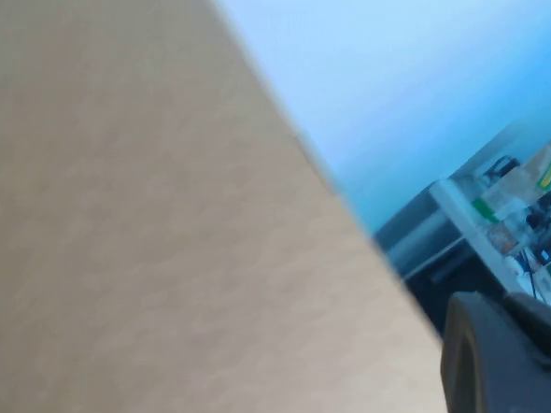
Looking at the spot at pixel (330,207) and the pale blue wall @ (394,67), the camera sits closer to the spot at pixel (330,207).
The segment joining the spot at pixel (71,336) and the spot at pixel (330,207) has a length of 0.157 meters.
The depth of the spot at pixel (412,21) exceeds that of the spot at pixel (25,287) by 0.342 meters.
From the lens, the spot at pixel (515,35) is about 0.784 meters away.
Taking depth into account, the spot at pixel (515,35) and the pale blue wall @ (394,67) are 0.224 meters apart.
The distance from the camera to the spot at pixel (76,15) is 0.313 meters.
From the look of it, the spot at pixel (71,336) is 0.280 meters from the camera.
